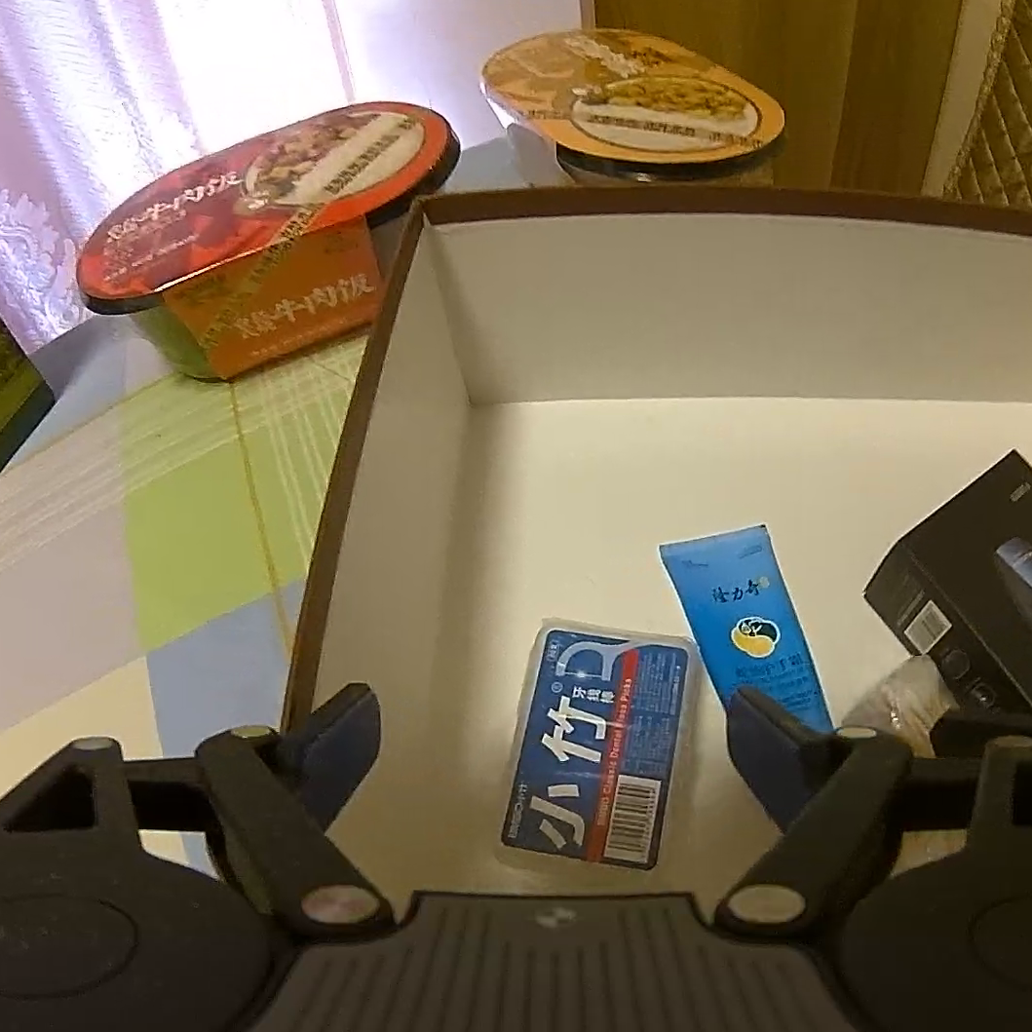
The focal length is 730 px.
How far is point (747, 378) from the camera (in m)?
0.32
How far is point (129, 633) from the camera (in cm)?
29.0
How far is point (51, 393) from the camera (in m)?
0.37
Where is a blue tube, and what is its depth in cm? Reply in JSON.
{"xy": [746, 623], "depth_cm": 26.2}
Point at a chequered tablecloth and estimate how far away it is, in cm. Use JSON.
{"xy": [82, 536], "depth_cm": 32.1}
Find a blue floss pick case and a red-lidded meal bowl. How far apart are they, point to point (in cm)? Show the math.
Blue floss pick case: pixel (603, 756), depth ≈ 21.9 cm
Red-lidded meal bowl: pixel (256, 219), depth ≈ 30.0 cm
Gap in the image plane ≈ 26.5 cm
Depth gap = 30.0 - 21.9 = 8.1 cm
Distance = sqrt(gap in the image plane^2 + depth gap^2) = sqrt(26.5^2 + 8.1^2) = 27.7 cm
